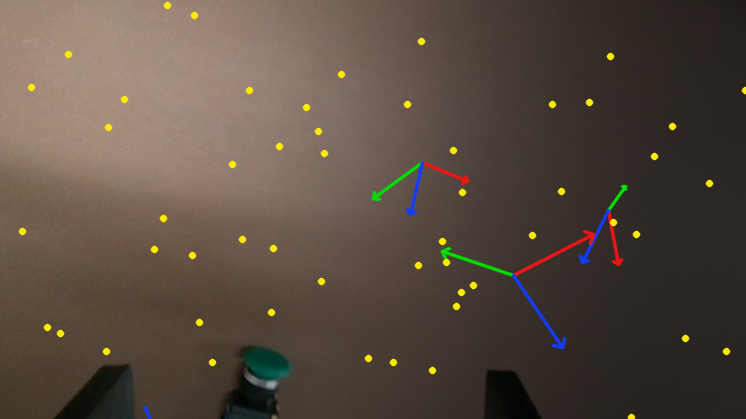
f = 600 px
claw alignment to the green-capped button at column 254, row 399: left 0.06 meters, down 0.15 meters
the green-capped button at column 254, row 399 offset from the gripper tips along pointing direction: 0.28 meters
